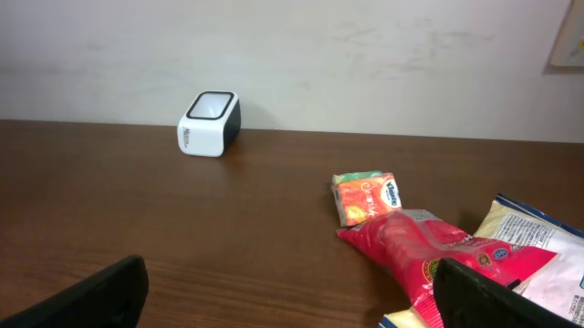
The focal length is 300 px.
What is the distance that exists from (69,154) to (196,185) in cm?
30.6

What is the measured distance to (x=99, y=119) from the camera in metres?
0.715

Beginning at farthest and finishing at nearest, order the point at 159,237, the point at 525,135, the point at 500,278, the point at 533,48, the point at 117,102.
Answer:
1. the point at 117,102
2. the point at 525,135
3. the point at 533,48
4. the point at 159,237
5. the point at 500,278

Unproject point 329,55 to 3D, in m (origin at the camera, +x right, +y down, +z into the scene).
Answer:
(0.076, -0.204, 0.558)

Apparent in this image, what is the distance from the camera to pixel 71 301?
0.064m

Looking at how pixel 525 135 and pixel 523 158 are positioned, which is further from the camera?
pixel 525 135

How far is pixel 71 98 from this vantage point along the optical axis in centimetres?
69.9

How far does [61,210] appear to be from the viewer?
0.412m

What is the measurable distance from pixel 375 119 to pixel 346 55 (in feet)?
0.469

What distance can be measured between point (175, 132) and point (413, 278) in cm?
56.5

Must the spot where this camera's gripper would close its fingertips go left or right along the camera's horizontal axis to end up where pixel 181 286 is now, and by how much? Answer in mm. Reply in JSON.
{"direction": "left", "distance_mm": 109}

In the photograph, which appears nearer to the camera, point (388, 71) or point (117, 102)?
point (388, 71)

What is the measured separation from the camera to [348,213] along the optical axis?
0.352m

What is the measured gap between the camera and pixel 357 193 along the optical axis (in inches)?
14.29

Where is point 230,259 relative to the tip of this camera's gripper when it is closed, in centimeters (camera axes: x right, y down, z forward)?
(-6.5, 7.2, 23.3)

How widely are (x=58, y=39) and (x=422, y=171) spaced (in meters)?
0.784

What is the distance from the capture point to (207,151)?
53.8cm

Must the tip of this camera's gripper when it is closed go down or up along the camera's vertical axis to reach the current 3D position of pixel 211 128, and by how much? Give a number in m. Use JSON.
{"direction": "up", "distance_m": 0.096}

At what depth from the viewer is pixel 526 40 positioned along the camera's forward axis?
1.625 feet

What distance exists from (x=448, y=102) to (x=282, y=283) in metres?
0.474

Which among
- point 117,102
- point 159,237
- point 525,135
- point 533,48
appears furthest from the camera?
point 117,102

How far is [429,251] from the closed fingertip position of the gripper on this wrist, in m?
0.209

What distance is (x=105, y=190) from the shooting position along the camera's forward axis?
1.491 ft

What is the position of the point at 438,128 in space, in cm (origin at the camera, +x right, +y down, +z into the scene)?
(29.9, -7.0, 59.1)

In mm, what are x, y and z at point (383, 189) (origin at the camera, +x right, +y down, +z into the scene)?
(116, 33, 363)

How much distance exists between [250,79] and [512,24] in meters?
0.470

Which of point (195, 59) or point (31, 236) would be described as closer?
point (31, 236)
